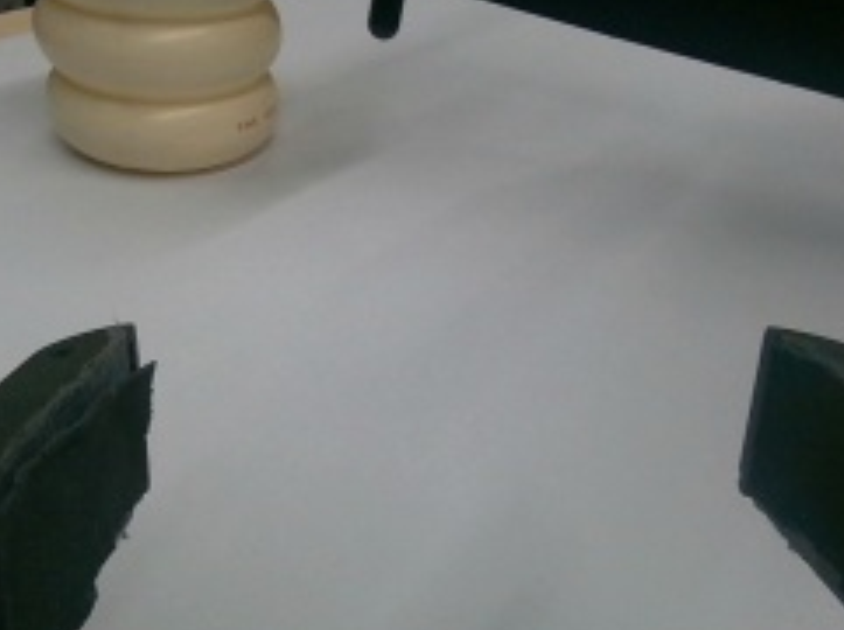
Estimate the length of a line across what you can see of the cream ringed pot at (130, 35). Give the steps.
Actual size ≈ 9.6 cm
Edge pixels: (36, 35), (278, 35)
Apparent size = 278 - 36 = 242 px
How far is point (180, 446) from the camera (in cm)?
21.3
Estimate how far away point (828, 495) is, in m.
0.084
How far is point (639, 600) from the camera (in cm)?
19.2
